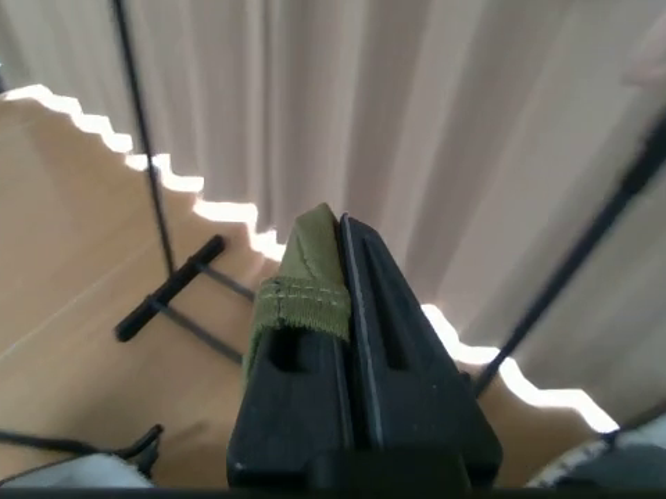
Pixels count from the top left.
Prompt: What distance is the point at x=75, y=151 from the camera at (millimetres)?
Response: 1380 mm.

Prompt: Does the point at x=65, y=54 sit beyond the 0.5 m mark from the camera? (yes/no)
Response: Yes.

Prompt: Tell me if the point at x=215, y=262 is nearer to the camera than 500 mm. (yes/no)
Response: No.

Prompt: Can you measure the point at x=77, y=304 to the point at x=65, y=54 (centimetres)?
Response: 72.0 cm.

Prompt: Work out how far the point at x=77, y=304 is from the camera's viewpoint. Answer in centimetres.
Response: 105.6 cm.

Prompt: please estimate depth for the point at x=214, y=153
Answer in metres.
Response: 1.126 m.

